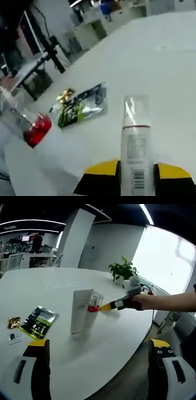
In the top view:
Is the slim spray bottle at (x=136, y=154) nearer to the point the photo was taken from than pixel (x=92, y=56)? yes
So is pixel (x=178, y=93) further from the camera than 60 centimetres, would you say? no
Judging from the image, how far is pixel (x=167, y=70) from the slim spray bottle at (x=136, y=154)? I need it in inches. roughly 10.3 inches
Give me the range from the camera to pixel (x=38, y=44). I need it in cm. roughly 60.0 centimetres
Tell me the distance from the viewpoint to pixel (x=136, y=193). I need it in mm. roughly 85 millimetres
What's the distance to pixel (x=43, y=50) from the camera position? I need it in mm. roughly 634 millimetres
